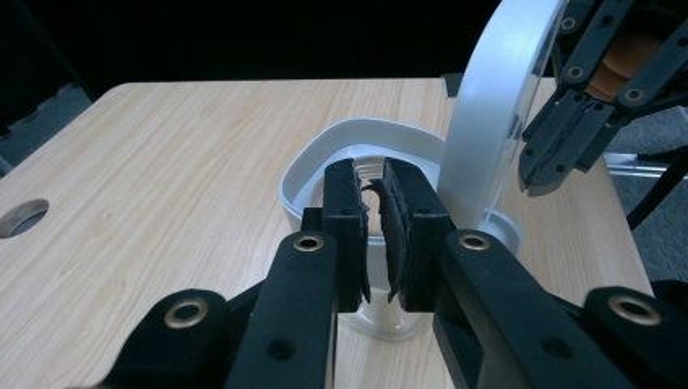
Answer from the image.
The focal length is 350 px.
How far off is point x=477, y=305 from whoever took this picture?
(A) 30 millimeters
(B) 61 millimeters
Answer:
(B) 61 millimeters
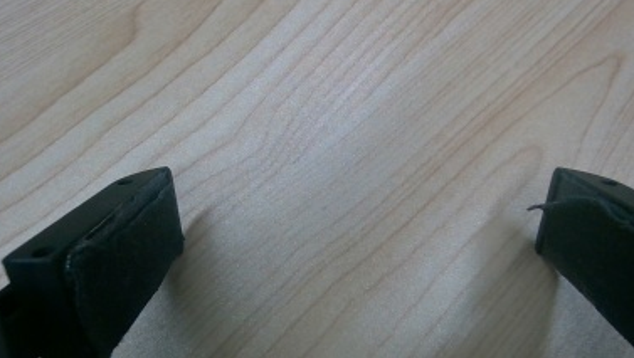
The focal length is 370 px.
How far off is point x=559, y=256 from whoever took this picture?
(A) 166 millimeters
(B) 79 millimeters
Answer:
(B) 79 millimeters
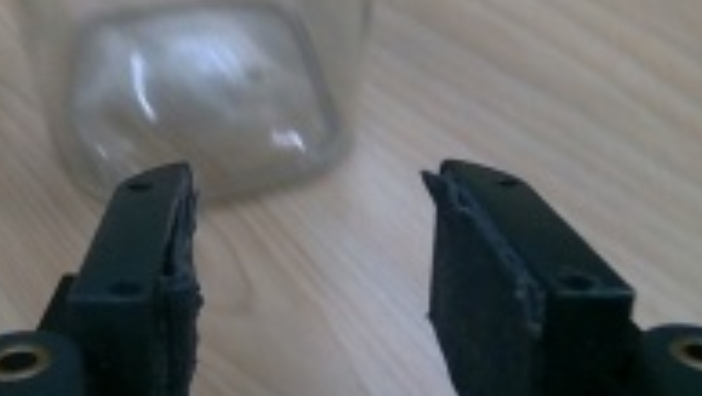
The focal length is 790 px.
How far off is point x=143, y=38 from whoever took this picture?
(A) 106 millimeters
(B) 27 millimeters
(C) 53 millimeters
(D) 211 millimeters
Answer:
(D) 211 millimeters
